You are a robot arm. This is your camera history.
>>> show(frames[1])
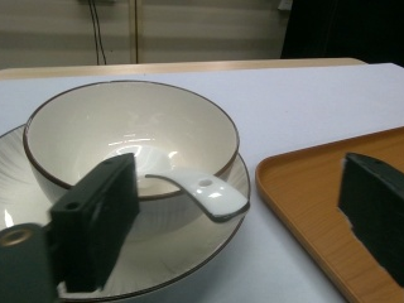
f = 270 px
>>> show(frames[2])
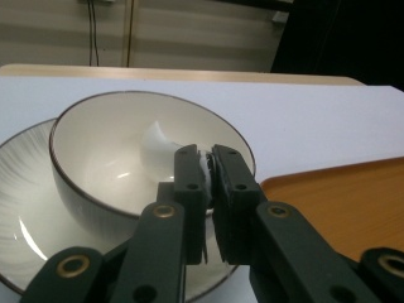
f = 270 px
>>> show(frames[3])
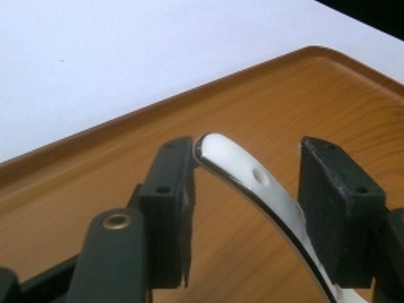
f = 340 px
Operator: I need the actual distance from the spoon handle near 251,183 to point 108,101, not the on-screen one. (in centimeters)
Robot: 16.2
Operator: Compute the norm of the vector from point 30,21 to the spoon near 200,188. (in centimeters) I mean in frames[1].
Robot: 129.5
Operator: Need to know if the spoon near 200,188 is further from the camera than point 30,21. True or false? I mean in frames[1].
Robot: false
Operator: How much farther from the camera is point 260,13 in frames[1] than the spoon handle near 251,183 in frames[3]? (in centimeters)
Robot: 145.8
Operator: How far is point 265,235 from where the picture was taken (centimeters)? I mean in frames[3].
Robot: 16.6
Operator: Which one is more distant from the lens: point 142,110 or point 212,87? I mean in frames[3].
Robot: point 212,87
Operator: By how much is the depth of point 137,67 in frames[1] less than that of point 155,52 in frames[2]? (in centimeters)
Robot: 95.6
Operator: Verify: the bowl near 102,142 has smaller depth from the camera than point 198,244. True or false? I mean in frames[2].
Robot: false
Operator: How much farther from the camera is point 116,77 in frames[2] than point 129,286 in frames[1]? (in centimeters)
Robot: 29.9
